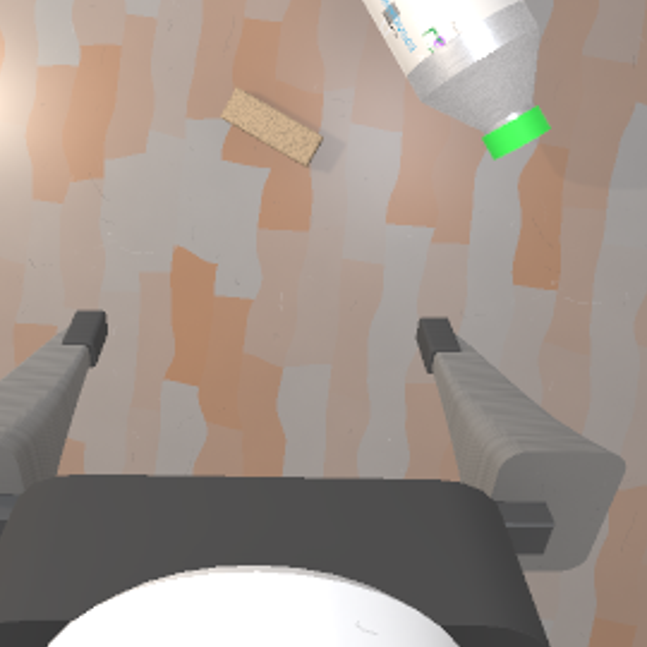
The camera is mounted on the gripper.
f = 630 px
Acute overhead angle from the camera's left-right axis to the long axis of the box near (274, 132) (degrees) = 31
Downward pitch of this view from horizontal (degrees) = 80
